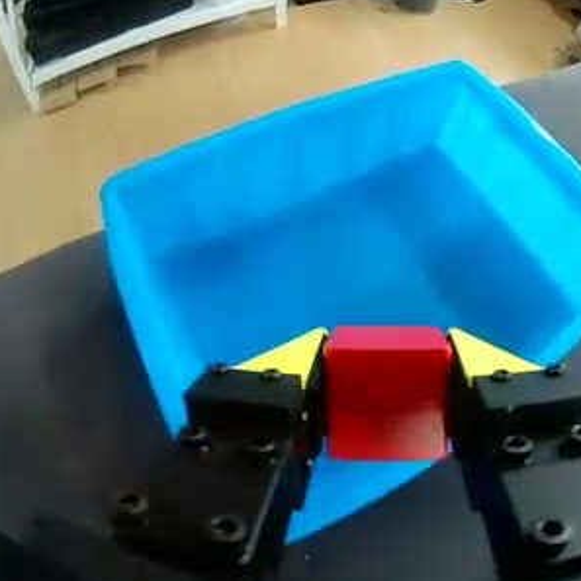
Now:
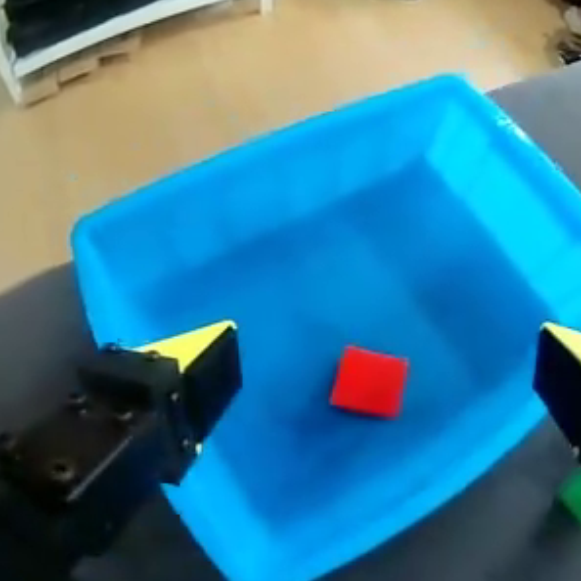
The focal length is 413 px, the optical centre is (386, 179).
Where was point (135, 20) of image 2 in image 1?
[153, 32]
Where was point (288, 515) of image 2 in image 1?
hidden
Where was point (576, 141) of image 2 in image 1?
out of view
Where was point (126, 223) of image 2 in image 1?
[152, 184]
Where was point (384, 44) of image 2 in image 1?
[397, 58]
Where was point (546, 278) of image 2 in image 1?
[553, 254]
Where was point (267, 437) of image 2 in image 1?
hidden
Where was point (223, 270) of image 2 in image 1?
[241, 242]
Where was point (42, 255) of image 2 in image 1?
hidden
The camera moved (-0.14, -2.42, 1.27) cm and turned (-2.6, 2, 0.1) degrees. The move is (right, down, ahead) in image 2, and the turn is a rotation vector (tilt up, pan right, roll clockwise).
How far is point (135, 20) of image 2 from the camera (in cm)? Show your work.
In image 1: (153, 32)
Lens distortion: too large to triangulate
Depth by eye: about 123.1 cm
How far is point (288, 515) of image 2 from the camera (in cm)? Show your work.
In image 1: hidden, so can't triangulate
Depth by eye: about 14.2 cm
